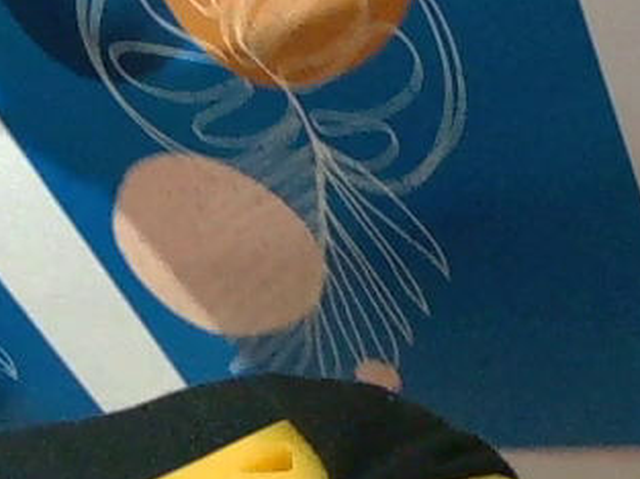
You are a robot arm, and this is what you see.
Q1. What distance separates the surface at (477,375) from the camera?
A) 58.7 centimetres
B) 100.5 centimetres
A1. A)

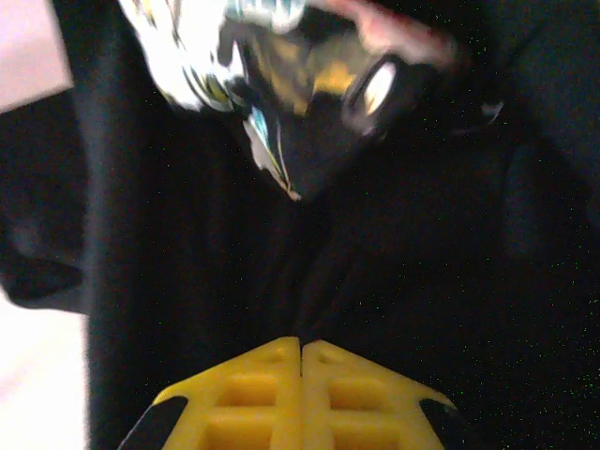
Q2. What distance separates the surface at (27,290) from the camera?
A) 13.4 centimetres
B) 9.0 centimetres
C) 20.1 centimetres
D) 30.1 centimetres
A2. C)

